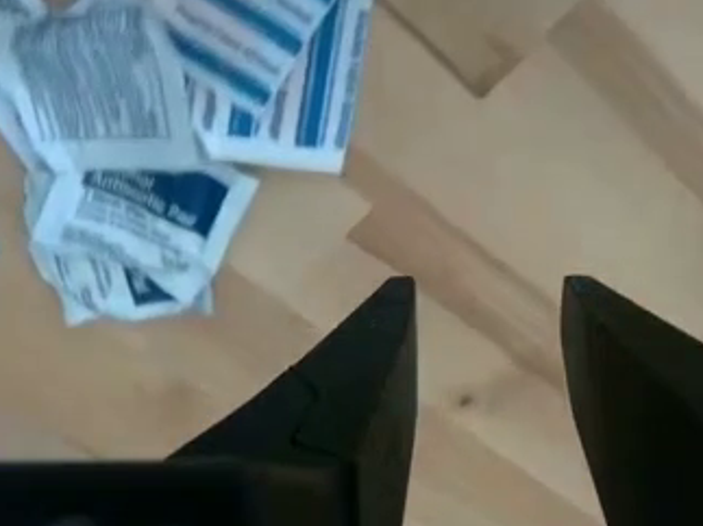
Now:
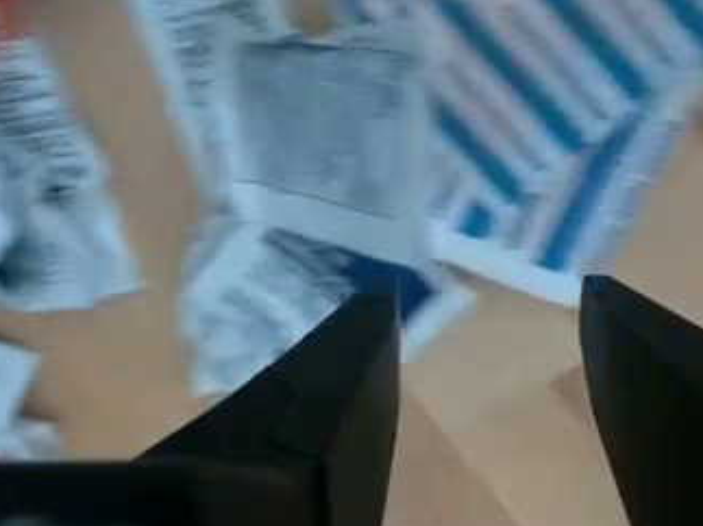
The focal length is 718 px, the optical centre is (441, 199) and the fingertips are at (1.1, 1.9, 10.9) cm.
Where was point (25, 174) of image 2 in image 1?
out of view
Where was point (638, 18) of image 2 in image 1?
out of view
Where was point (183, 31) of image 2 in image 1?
out of view
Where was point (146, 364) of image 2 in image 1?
[25, 314]
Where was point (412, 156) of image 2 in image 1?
[173, 85]
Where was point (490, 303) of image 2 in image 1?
[272, 184]
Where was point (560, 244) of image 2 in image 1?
[311, 126]
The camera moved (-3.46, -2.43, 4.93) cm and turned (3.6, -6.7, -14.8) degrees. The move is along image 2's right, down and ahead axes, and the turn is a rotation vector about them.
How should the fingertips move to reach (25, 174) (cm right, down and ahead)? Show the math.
Same point in image 1: out of view, so can't triangulate
Depth by eye ~ 16.1 cm
Right of the camera = (x - centre x) * depth / focal length = (25 - 441) * 16.1 / 718 = -9.3 cm
Down from the camera = (y - centre y) * depth / focal length = (174 - 199) * 16.1 / 718 = -0.6 cm
Offset = (right, down, depth) - fingertips = (-9.3, -0.6, 16.1) - (1.1, 1.9, 10.9) = (-10.4, -2.5, 5.2) cm
Between the fingers? no
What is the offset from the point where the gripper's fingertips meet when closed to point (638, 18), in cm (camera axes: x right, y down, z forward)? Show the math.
Same point in image 1: out of view, so can't triangulate
Depth by eye ~ 14.2 cm
Right of the camera = (x - centre x) * depth / focal length = (638 - 441) * 14.2 / 718 = 3.9 cm
Down from the camera = (y - centre y) * depth / focal length = (18 - 199) * 14.2 / 718 = -3.6 cm
Offset = (right, down, depth) - fingertips = (3.9, -3.6, 14.2) - (1.1, 1.9, 10.9) = (2.8, -5.5, 3.3) cm
Between the fingers? no
